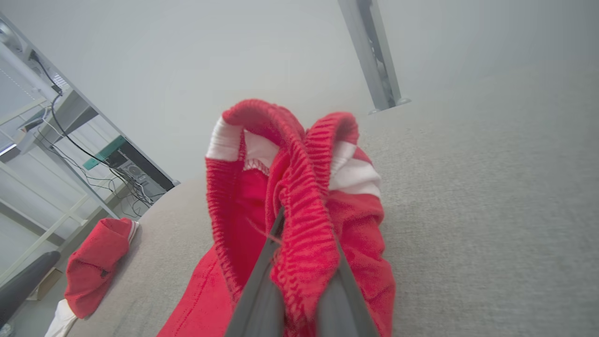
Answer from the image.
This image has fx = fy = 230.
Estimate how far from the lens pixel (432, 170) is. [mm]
210 mm
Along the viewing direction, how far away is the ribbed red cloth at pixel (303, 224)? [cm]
7.5 cm
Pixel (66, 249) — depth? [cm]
199.0 cm
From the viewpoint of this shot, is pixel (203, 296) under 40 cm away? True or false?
true
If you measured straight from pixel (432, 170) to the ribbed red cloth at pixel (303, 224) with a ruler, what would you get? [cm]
18.3 cm
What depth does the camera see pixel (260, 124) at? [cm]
10.5 cm
